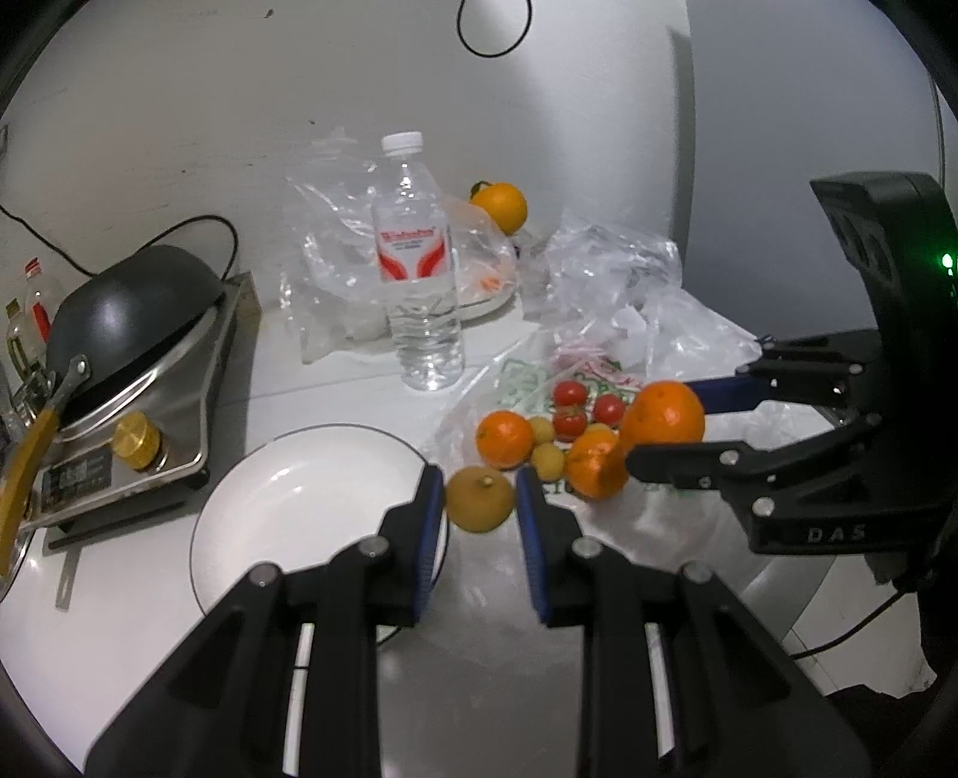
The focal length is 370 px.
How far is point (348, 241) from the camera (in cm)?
31.1
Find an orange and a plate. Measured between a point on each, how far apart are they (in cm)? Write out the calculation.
Orange: pixel (503, 435), depth ≈ 24.0 cm
Plate: pixel (317, 490), depth ≈ 24.0 cm
Gap in the image plane ≈ 13.9 cm
Depth gap = 24.0 - 24.0 = 0.0 cm
Distance = √(gap in the image plane² + depth gap²) = √(13.9² + 0.0²) = 13.9 cm
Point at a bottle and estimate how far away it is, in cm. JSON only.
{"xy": [414, 247], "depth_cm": 26.3}
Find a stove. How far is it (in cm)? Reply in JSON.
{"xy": [174, 409], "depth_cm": 21.4}
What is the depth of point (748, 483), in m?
0.094
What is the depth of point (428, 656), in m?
0.154
